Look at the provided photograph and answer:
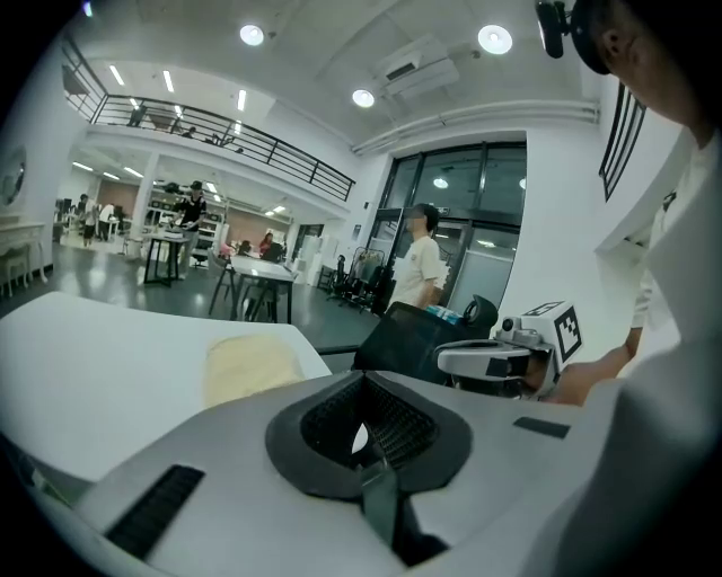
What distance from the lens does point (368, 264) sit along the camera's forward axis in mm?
4240

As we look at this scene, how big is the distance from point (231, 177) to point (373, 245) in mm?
4362

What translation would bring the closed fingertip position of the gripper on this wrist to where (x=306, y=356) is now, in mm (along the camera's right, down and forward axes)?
(-208, 194, 458)

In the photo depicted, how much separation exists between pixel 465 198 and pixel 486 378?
4.006 metres

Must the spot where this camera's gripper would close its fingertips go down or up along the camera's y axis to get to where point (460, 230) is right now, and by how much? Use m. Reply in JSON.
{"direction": "up", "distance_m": 1.179}

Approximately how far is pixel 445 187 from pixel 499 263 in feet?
7.046

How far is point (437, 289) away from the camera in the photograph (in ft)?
10.567

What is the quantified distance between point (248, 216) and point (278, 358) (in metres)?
8.667

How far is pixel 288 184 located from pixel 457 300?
4.917 m

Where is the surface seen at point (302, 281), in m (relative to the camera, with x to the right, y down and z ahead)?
(-2.005, -0.207, 5.567)

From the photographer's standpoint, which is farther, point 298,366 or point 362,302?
point 362,302

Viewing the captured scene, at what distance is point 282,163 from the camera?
374.8 centimetres

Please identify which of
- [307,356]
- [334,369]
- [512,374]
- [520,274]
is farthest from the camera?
[520,274]

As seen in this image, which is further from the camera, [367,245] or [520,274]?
[367,245]

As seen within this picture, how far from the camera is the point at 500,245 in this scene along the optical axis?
8.120 feet

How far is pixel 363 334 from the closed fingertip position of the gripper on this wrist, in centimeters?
288.6

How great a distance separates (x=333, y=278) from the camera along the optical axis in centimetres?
476.4

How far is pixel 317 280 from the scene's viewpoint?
17.053ft

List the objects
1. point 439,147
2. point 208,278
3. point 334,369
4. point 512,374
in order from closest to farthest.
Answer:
point 512,374 → point 334,369 → point 208,278 → point 439,147

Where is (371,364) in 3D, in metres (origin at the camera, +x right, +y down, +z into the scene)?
(0.049, 0.419, 0.877)

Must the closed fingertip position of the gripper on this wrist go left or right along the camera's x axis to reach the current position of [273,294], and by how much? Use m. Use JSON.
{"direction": "left", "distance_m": 0.996}

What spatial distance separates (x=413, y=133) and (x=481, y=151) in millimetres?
1780

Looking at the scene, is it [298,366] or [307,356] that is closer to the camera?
[298,366]

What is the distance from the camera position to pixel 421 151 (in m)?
3.782

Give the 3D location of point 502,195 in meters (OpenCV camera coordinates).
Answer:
(2.639, -1.738, 2.461)

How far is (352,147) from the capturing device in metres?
4.774

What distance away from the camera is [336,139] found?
4407 mm
